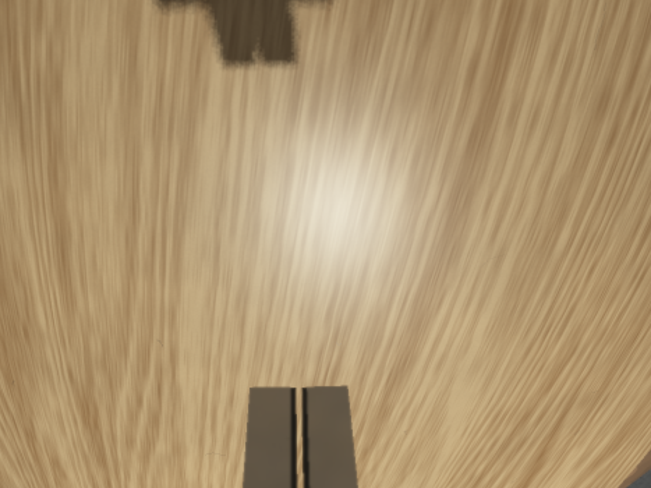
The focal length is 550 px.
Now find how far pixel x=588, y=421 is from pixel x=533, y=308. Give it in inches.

4

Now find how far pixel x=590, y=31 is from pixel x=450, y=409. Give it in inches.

6

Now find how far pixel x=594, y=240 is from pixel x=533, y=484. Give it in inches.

6

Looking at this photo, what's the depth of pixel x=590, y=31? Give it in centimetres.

14

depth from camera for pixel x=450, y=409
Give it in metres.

0.22

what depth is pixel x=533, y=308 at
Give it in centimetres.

20

